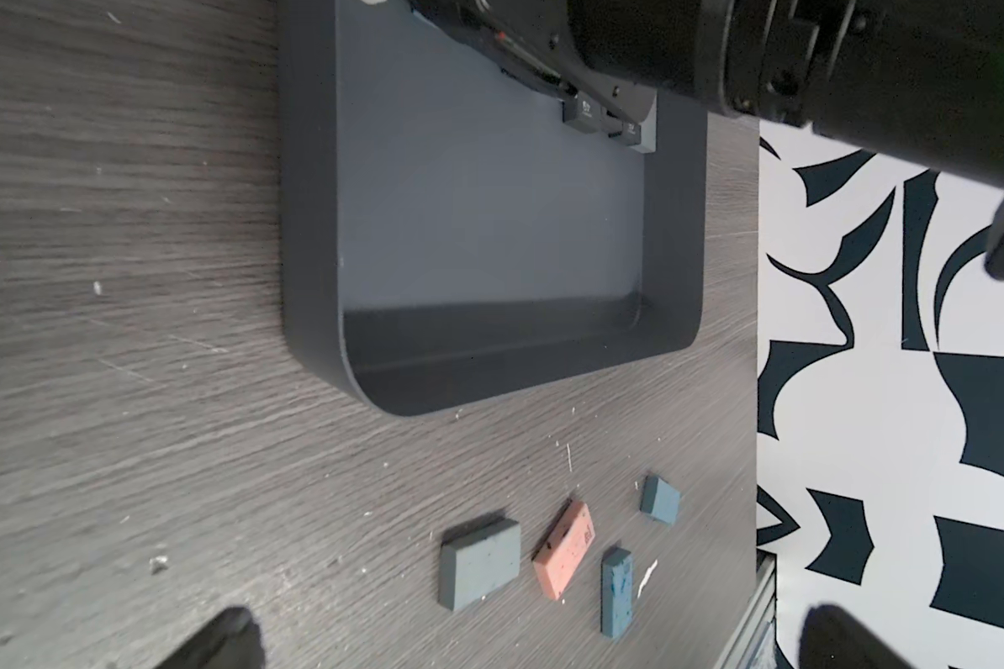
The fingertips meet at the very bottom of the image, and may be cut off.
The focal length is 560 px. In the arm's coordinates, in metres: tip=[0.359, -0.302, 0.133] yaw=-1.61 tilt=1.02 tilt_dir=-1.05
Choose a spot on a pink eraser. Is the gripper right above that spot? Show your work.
Pink eraser: at (569, 539)
Going straight down, the gripper lands at: (200, 510)
Gap right in the picture ~ 0.190 m
Gap up in the picture ~ -0.062 m
Picture right, in the arm's axes = (cos(yaw), sin(yaw)) = (cos(-1.61), sin(-1.61)) = (-0.039, -0.999)
Picture up, in the arm's axes = (-sin(yaw), cos(yaw)) = (0.999, -0.039)
Move = gap right * picture right + gap up * picture up = 0.190 * (-0.039, -0.999) + (-0.062) * (0.999, -0.039) = (-0.069, -0.187) m
New position = tip + move = (0.359, -0.302) + (-0.069, -0.187) = (0.290, -0.489) m
Length of the move = sqrt((-0.069)**2 + (-0.187)**2) = 0.199 m
Lined up (within 0.02 m)? 0.199 >= 0.02, so no
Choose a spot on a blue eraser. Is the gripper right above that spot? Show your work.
Blue eraser: at (615, 564)
Going straight down, the gripper lands at: (200, 510)
Gap right in the picture ~ 0.249 m
Gap up in the picture ~ -0.093 m
Picture right, in the arm's axes = (cos(yaw), sin(yaw)) = (cos(-1.61), sin(-1.61)) = (-0.039, -0.999)
Picture up, in the arm's axes = (-sin(yaw), cos(yaw)) = (0.999, -0.039)
Move = gap right * picture right + gap up * picture up = 0.249 * (-0.039, -0.999) + (-0.093) * (0.999, -0.039) = (-0.103, -0.245) m
New position = tip + move = (0.359, -0.302) + (-0.103, -0.245) = (0.256, -0.547) m
Length of the move = sqrt((-0.103)**2 + (-0.245)**2) = 0.266 m
Lined up (within 0.02 m)? 0.266 >= 0.02, so no
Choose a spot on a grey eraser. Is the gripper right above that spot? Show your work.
Grey eraser: at (480, 561)
Going straight down, the gripper lands at: (200, 510)
Gap right in the picture ~ 0.114 m
Gap up in the picture ~ -0.049 m
Picture right, in the arm's axes = (cos(yaw), sin(yaw)) = (cos(-1.61), sin(-1.61)) = (-0.039, -0.999)
Picture up, in the arm's axes = (-sin(yaw), cos(yaw)) = (0.999, -0.039)
Move = gap right * picture right + gap up * picture up = 0.114 * (-0.039, -0.999) + (-0.049) * (0.999, -0.039) = (-0.053, -0.112) m
New position = tip + move = (0.359, -0.302) + (-0.053, -0.112) = (0.306, -0.414) m
Length of the move = sqrt((-0.053)**2 + (-0.112)**2) = 0.124 m
Lined up (within 0.02 m)? 0.124 >= 0.02, so no
